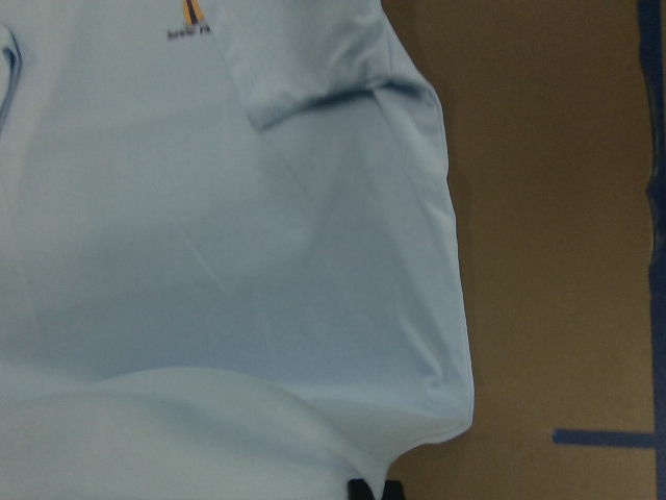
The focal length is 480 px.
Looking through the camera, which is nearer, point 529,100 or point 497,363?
point 529,100

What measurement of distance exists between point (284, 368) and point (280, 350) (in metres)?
0.014

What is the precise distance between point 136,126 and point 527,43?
26.4 centimetres

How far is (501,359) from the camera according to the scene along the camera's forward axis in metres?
0.295

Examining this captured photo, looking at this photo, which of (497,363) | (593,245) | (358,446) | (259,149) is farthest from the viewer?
(259,149)

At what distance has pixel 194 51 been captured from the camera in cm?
32.1

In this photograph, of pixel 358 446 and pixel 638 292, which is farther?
pixel 638 292

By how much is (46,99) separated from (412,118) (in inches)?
11.32

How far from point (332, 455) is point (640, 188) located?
0.207 metres

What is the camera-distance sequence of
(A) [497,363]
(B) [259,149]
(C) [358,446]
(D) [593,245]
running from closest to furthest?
(C) [358,446]
(D) [593,245]
(A) [497,363]
(B) [259,149]

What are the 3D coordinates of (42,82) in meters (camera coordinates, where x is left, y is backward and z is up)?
(0.226, -0.371, 0.128)

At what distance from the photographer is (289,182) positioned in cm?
31.8

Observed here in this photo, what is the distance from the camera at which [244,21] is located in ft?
0.997

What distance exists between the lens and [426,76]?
27.6 centimetres

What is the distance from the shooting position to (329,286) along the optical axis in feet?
1.062

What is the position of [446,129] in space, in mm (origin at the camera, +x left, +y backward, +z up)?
(-65, -278, 68)

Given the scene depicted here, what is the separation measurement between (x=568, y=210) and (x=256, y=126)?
0.197m

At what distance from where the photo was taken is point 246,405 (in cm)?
21.2

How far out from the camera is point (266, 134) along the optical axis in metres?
0.315

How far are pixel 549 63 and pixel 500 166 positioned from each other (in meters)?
0.058

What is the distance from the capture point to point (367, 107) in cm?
29.0

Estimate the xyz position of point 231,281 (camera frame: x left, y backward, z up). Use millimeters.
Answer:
(74, -348, -24)

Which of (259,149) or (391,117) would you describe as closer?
(391,117)
